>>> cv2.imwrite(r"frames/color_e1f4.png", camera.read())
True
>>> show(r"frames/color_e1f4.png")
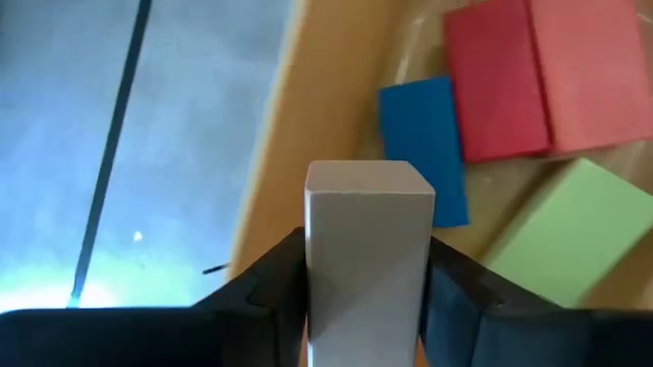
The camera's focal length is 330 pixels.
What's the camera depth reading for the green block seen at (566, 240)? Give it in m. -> 0.111
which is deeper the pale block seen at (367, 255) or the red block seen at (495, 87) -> red block
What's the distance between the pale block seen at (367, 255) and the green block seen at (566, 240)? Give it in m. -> 0.078
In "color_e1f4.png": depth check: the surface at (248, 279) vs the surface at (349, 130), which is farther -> surface at (349, 130)
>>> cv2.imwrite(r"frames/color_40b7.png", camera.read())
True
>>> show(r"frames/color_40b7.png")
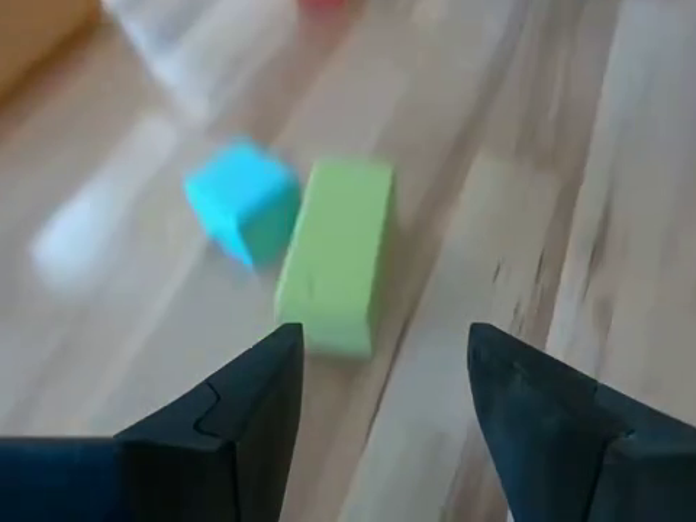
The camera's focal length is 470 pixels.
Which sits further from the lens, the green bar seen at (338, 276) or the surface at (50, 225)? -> surface at (50, 225)
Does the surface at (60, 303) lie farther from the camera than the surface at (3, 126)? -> no
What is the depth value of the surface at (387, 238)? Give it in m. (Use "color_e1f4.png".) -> 0.077
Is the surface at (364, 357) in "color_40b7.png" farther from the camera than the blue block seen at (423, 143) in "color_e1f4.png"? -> yes
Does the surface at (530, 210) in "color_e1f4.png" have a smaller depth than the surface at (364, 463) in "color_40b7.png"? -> yes
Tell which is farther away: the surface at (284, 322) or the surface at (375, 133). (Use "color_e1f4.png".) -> surface at (375, 133)
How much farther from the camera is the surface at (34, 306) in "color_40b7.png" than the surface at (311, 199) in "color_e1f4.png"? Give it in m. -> 0.109
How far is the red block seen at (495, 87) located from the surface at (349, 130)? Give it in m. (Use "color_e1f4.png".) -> 0.058
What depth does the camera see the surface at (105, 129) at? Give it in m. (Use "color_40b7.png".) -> 0.233
